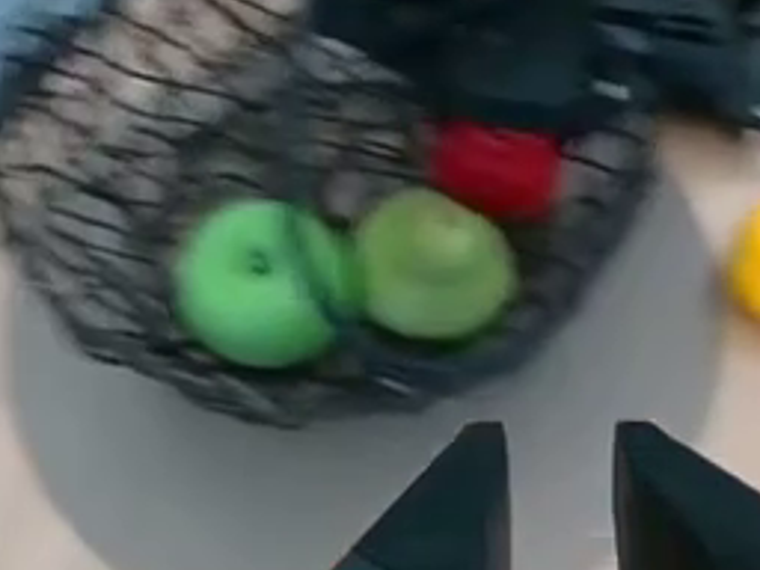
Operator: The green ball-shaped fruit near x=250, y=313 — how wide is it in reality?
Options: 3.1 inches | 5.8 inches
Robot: 3.1 inches
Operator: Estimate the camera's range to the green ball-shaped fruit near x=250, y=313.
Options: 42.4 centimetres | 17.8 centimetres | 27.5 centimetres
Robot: 42.4 centimetres
